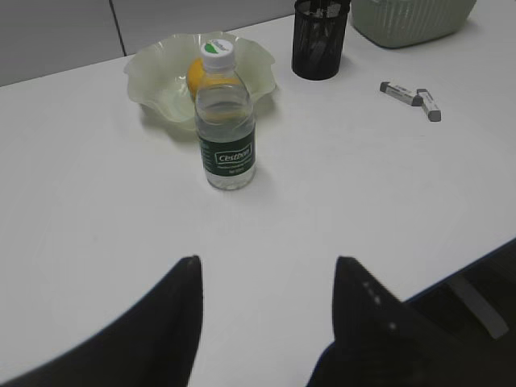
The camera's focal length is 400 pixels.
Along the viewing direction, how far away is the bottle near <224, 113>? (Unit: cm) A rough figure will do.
about 39 centimeters

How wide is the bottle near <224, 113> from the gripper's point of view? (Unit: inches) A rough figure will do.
about 2 inches

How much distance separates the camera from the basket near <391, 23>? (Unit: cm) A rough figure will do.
about 65 centimeters

